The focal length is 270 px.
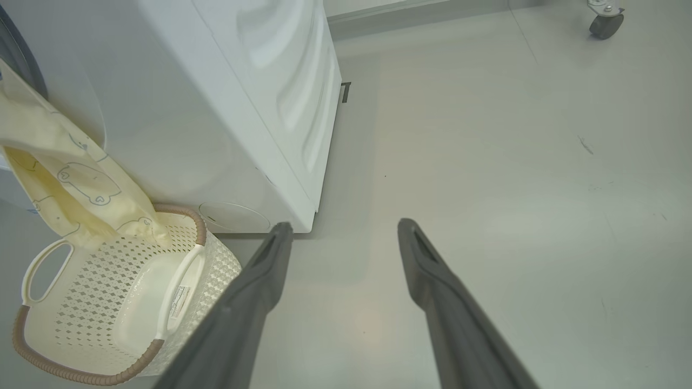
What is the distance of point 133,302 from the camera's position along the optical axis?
1.601 feet

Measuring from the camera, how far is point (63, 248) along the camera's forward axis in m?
0.413

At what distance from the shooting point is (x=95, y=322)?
0.439 metres

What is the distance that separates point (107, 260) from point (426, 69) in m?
0.799

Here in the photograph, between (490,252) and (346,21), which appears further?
(346,21)

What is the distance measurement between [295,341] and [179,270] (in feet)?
0.631

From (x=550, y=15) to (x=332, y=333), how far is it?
92.2cm

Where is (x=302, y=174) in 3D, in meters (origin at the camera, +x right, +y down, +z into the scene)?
(-0.069, -0.030, 0.416)

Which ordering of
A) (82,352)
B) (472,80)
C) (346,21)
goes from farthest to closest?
(346,21)
(472,80)
(82,352)

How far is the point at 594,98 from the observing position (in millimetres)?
507

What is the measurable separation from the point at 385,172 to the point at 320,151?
0.131 metres

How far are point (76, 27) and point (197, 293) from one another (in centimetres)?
29.1

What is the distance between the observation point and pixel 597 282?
34.3 centimetres

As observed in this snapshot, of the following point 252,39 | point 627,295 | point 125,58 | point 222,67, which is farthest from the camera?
point 627,295

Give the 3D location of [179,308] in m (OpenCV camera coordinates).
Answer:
(-0.199, 0.138, 0.309)

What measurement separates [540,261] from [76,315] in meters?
0.738

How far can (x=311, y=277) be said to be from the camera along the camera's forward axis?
43.4cm

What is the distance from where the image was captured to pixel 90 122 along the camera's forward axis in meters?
0.284

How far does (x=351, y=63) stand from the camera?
747 mm

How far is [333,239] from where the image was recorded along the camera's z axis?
1.519 feet

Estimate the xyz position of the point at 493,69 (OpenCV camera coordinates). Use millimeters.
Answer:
(343, -291, 613)

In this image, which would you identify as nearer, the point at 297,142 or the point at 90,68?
the point at 90,68

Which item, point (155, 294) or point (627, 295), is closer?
point (627, 295)
